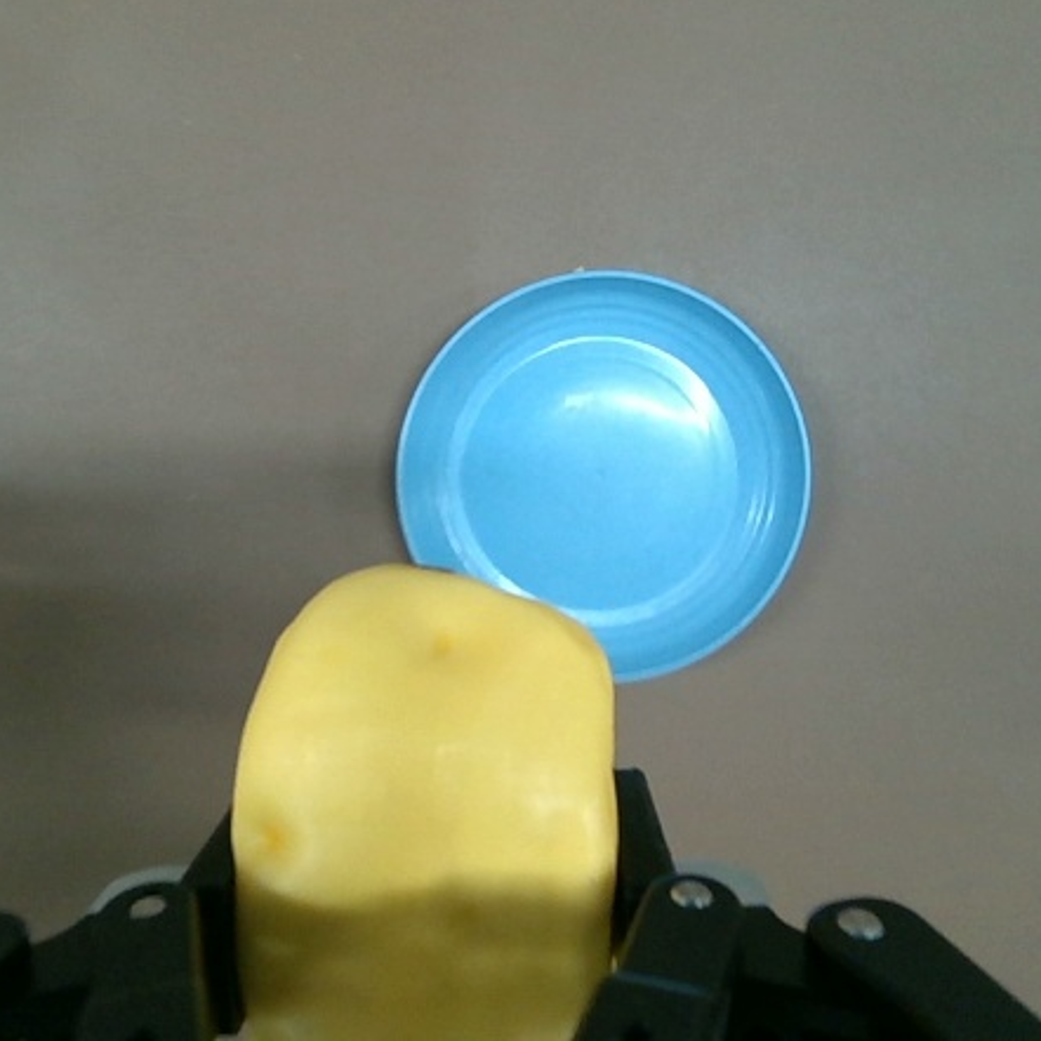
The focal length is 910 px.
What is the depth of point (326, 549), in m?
0.47
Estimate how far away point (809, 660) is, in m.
0.46
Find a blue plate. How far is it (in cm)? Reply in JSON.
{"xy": [604, 451], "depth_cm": 44.7}
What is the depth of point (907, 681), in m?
0.46
